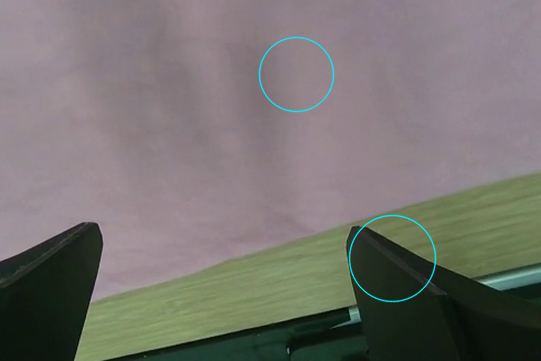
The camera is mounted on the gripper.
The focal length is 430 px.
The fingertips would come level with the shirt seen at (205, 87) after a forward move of 94 mm.
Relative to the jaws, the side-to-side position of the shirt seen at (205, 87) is 9 mm left.
